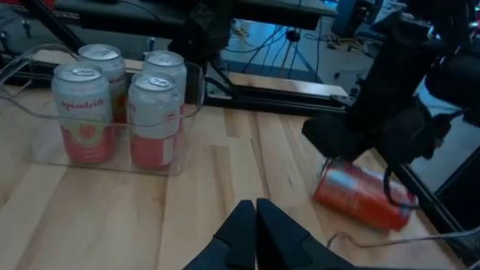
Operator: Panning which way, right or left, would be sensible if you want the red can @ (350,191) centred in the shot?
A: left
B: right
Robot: B
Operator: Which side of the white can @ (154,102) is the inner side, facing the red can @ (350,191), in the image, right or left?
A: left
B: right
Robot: B
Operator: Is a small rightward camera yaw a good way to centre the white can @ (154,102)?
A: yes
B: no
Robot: B
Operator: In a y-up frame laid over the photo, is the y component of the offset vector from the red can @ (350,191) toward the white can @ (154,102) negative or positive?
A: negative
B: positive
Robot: B
